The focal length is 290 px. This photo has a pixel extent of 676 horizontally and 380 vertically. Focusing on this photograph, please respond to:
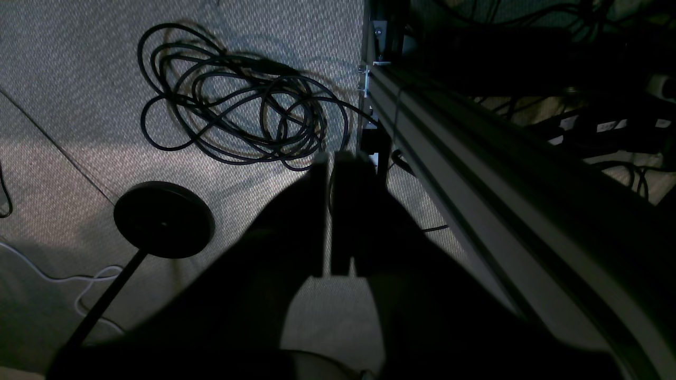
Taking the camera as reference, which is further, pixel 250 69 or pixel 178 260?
pixel 178 260

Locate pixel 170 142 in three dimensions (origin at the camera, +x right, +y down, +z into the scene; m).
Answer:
(-0.382, -0.113, 0.632)

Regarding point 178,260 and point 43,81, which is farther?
point 178,260

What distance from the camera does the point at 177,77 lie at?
569 mm

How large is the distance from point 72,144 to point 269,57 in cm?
49.0

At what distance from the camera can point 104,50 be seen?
0.54m

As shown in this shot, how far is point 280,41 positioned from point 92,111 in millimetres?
426

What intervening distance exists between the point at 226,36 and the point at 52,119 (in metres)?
0.43

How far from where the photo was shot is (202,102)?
598 millimetres

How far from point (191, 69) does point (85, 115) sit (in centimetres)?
26.1

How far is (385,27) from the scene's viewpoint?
52.8 centimetres

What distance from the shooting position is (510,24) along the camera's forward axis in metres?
0.57

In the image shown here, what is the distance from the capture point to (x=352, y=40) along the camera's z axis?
551 millimetres

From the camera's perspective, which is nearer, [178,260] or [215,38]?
[215,38]

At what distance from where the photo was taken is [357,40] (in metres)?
0.55

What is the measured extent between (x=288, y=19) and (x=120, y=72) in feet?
1.14

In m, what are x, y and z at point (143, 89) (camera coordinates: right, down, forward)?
(-0.402, -0.208, 0.573)

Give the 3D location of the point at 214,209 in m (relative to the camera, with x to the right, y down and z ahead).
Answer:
(-0.323, 0.040, 0.715)

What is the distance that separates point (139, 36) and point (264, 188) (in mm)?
372

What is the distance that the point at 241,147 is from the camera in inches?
25.53

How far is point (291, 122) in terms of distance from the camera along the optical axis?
0.63 meters
